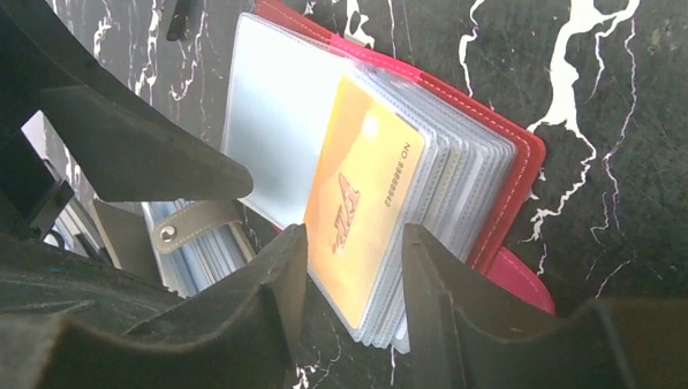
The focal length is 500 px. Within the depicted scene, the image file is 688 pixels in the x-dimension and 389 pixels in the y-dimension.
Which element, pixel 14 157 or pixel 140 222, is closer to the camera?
pixel 14 157

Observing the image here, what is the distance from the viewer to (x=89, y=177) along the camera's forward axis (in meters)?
0.228

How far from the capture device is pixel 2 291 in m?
0.153

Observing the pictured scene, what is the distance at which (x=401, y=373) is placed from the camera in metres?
0.228

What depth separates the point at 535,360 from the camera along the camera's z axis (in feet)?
0.165

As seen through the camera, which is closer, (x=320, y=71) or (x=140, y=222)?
(x=320, y=71)

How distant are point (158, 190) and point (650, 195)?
19.3cm

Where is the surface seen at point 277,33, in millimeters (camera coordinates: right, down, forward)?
(-28, -67, 207)

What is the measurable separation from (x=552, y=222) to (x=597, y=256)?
17 mm

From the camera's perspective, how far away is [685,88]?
0.126 metres

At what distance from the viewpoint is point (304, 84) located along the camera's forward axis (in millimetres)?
206

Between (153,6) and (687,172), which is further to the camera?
(153,6)

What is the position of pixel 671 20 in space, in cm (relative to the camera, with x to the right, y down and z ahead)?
(8.6, -4.6, 12.6)

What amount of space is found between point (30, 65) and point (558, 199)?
19.9cm

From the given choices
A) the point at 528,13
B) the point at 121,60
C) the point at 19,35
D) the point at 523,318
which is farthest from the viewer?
the point at 121,60

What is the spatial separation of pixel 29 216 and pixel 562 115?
0.683 feet

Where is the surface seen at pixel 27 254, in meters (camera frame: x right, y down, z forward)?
(-0.092, 0.017, 0.148)

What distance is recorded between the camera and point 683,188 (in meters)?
0.131

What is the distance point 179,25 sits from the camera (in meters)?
0.334

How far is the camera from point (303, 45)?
20.0 centimetres

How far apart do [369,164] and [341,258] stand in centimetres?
4.3

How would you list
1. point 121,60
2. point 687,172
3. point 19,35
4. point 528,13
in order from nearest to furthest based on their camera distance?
point 687,172
point 528,13
point 19,35
point 121,60

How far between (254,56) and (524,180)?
128 millimetres
